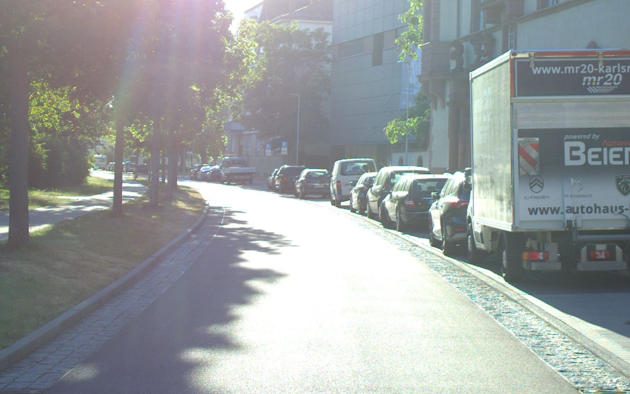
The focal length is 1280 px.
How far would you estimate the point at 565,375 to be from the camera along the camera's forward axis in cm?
1001

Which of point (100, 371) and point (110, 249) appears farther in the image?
point (110, 249)

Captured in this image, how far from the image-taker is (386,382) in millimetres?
9438

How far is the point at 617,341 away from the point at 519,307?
319cm

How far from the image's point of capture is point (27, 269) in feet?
53.8

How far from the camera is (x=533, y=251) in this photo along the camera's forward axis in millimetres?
17594

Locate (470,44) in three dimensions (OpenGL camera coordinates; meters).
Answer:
(6.17, 5.99, -50.88)

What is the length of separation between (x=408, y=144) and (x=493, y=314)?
2417 inches

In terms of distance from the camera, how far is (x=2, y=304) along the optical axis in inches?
515

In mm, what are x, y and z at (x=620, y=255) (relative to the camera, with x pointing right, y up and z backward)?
(3916, -750, -16478)

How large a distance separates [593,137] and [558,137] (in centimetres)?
45

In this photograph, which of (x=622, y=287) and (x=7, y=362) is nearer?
(x=7, y=362)

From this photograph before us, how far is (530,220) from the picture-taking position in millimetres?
16314

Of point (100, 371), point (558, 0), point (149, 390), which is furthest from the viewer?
point (558, 0)

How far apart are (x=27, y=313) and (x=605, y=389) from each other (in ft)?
19.4

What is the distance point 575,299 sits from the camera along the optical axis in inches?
613

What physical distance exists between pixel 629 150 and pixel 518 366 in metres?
6.75

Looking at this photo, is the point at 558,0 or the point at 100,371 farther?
the point at 558,0

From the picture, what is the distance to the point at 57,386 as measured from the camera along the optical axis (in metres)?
9.45

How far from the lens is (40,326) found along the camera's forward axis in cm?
1187

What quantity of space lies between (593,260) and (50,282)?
6.74 metres

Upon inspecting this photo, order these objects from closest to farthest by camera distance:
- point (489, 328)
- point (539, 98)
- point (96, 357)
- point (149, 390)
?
1. point (149, 390)
2. point (96, 357)
3. point (489, 328)
4. point (539, 98)

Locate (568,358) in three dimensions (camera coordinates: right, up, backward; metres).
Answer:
(2.17, -1.38, -11.03)
